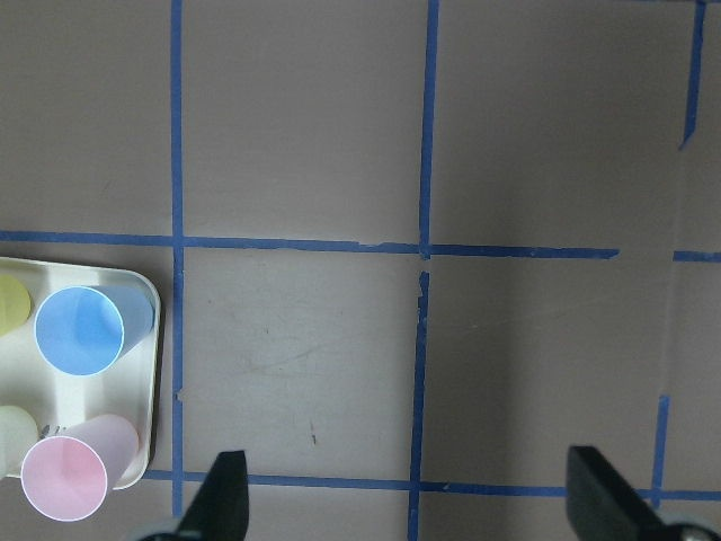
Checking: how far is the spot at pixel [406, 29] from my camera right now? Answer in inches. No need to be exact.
19 in
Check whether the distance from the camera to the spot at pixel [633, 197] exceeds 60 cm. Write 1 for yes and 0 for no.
0
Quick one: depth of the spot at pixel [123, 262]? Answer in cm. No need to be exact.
51 cm
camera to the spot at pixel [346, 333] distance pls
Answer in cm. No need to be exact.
51 cm
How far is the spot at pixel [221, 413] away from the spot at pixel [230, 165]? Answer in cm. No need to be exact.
25 cm
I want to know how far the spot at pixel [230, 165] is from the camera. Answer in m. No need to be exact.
0.50 m
